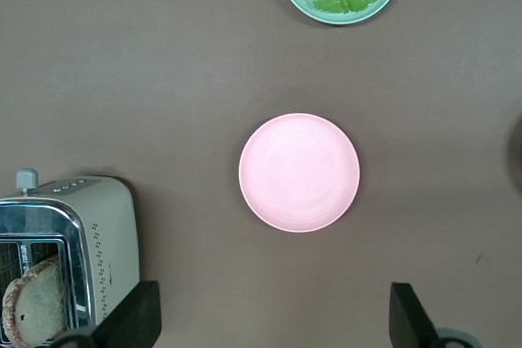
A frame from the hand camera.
the pink plate distance from viewpoint:
0.664 metres.
